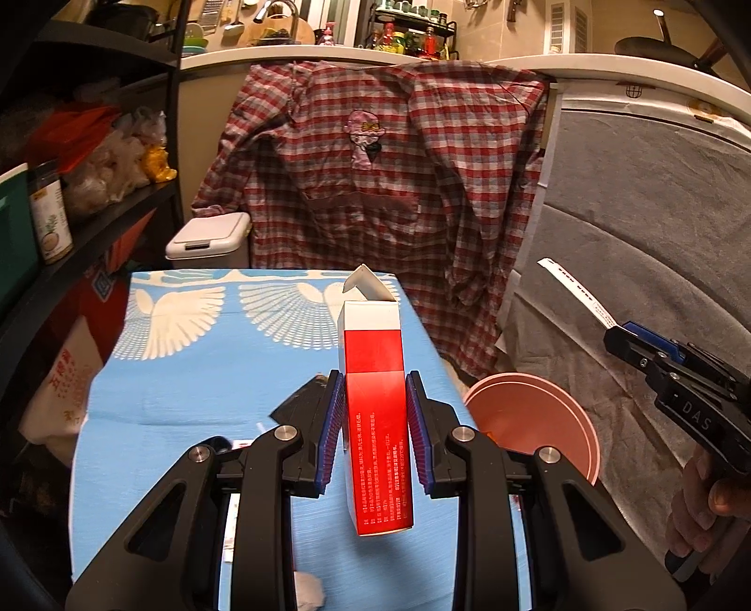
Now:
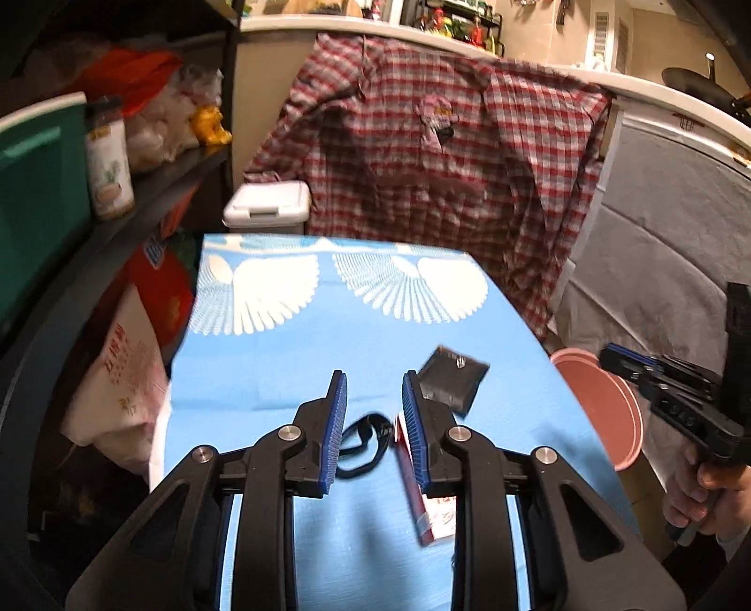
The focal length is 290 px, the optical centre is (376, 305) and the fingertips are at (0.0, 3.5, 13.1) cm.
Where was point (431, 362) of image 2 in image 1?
[300, 391]
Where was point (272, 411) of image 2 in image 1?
[153, 426]
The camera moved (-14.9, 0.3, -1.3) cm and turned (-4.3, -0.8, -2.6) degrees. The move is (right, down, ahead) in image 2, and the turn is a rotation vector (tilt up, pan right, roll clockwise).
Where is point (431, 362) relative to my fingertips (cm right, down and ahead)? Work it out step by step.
In image 1: (300, 391)
Lens distortion: small
With the camera's turn undone = (300, 391) rotated by (4.3, 0.8, 2.6) degrees = (302, 364)
Disparity in x = 302 - 431 = -129 px
Pixels from centre = 302 - 376 = -74 px
Depth = (focal length * move right - pixels from centre * move ahead) / disparity = (290 * (-14.9) - (-74) * (-1.3)) / (-129) = (-4321 - 96.2) / (-129) = -4417.2 / (-129) = 34.2 cm
Right of the camera: about 6.7 cm
Down from the camera: about 6.8 cm
Offset = (right, down, depth) - fingertips = (6.7, 6.8, 34.2) - (0.0, 3.5, 13.1) = (6.7, 3.3, 21.1) cm
Is that point where the fingertips would close? no
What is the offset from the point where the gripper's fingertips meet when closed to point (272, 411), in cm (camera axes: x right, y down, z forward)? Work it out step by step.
In image 1: (153, 426)
Lens distortion: too large to triangulate
Estimated depth: about 25.4 cm
Right of the camera: about -10.1 cm
Down from the camera: about 10.3 cm
Offset = (right, down, depth) - fingertips = (-10.1, 10.3, 25.4) - (0.0, 3.5, 13.1) = (-10.1, 6.8, 12.3) cm
Is that point where the fingertips would close? no
